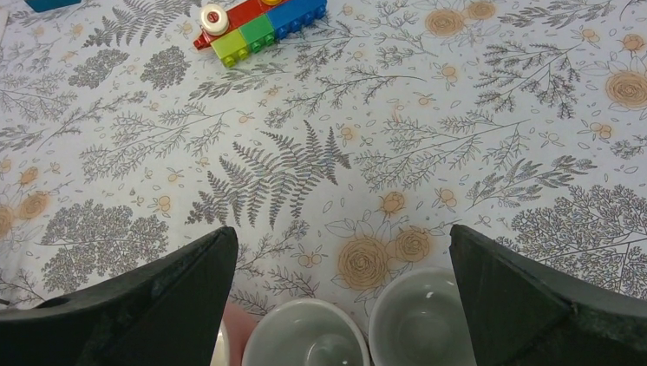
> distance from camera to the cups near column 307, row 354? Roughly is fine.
approx. 27 centimeters
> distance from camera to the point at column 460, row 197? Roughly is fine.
approx. 30 centimeters
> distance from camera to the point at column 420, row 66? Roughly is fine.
approx. 37 centimeters
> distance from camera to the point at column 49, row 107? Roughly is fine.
approx. 44 centimeters
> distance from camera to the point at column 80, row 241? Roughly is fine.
approx. 36 centimeters
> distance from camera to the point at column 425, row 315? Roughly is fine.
approx. 27 centimeters
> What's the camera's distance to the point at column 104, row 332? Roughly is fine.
approx. 7 centimeters
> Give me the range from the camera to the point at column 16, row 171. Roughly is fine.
approx. 41 centimeters
